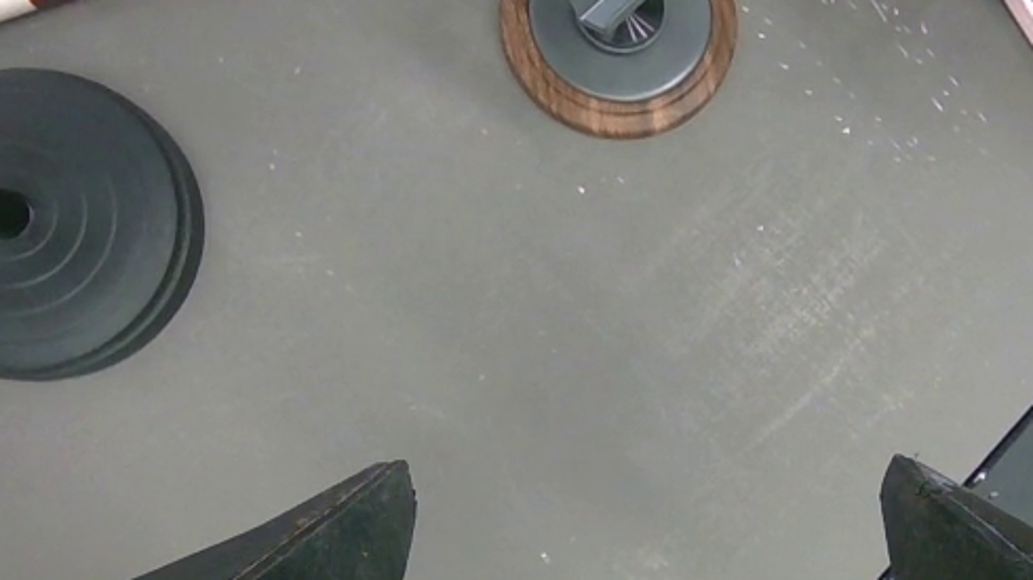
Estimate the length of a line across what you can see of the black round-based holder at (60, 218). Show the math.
Actual size ~ 10.8 cm
Edge pixels: (79, 76), (79, 374)
Size in pixels = 374 - 76 = 298 px
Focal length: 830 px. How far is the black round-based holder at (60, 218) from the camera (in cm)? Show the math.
Depth = focal length * actual size / size in pixels = 830 * 10.8 / 298 = 30.1 cm
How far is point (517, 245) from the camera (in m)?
0.319
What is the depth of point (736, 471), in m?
0.322
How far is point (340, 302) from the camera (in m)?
0.311
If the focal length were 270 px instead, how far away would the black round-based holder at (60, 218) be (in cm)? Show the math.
Depth = focal length * actual size / size in pixels = 270 * 10.8 / 298 = 9.8 cm
